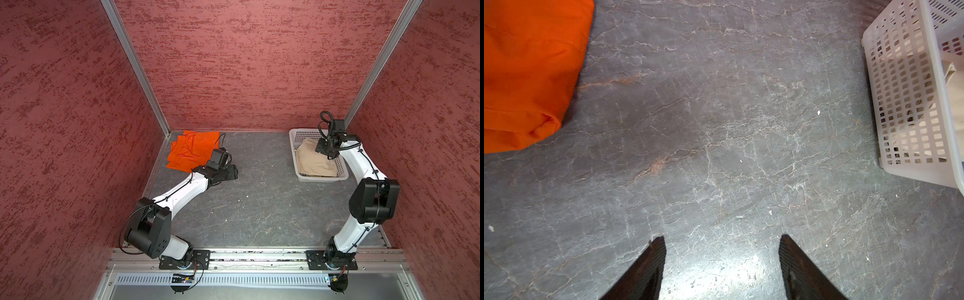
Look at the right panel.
The basket located at column 904, row 104 lies roughly 36.9 cm from the fingertips.
From the end effector fingertips to the orange shorts located at column 528, row 73 it is 21.5 cm.
